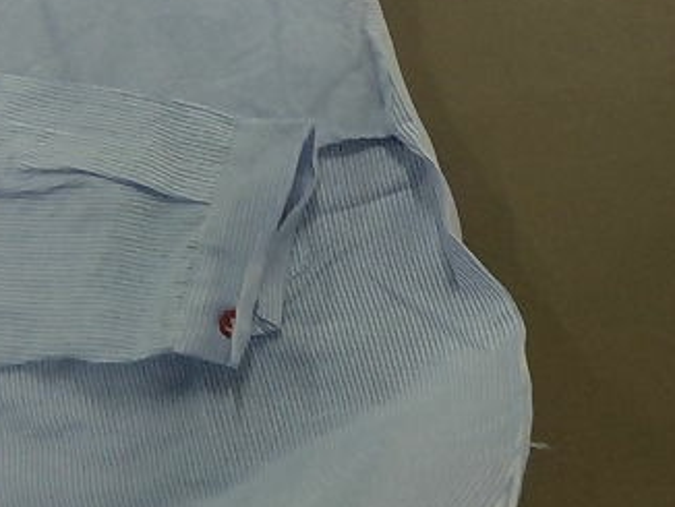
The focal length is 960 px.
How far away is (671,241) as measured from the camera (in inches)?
14.71

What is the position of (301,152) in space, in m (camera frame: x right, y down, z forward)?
(-0.014, -0.041, 0.386)

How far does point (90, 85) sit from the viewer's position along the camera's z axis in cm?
42.1

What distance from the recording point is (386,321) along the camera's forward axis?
15.42 inches

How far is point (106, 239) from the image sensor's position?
39.7 centimetres

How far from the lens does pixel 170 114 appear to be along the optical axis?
409 mm

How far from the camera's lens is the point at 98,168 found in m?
0.406

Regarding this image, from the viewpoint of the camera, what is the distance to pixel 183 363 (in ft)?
1.209

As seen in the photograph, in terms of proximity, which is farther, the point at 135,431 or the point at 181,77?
the point at 181,77

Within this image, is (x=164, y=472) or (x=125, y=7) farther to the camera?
(x=125, y=7)

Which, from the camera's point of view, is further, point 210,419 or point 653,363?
point 210,419

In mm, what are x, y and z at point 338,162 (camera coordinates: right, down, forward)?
(1, -37, 388)

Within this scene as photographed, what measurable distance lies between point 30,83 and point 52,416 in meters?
0.149

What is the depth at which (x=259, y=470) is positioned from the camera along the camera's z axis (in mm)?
387

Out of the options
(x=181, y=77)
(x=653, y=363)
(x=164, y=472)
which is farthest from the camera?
(x=181, y=77)

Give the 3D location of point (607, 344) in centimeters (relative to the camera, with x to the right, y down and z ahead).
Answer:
(10.4, 3.5, 36.4)

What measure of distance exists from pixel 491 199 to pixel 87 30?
0.198m

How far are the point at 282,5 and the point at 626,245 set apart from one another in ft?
0.588

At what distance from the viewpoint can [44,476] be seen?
0.371 metres

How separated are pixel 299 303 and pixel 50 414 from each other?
10.4 centimetres

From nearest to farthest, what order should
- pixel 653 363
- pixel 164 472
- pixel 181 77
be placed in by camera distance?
1. pixel 653 363
2. pixel 164 472
3. pixel 181 77

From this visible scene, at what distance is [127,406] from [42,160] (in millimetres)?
114

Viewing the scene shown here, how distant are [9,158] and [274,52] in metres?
0.121
